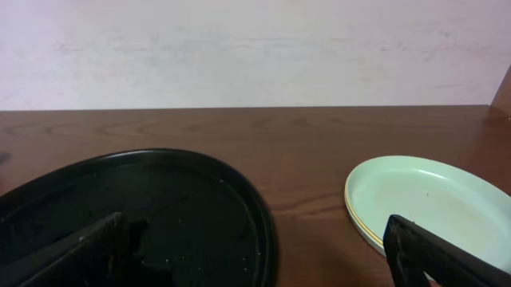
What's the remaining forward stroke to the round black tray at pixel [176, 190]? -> About 9.3 in
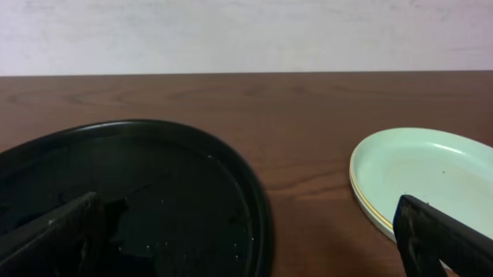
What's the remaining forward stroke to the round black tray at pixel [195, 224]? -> About 5.9 in
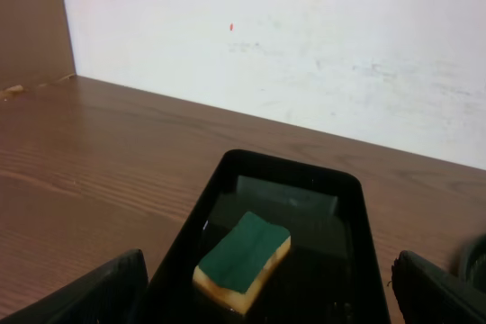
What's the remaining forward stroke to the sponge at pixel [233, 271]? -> About 4.5 in
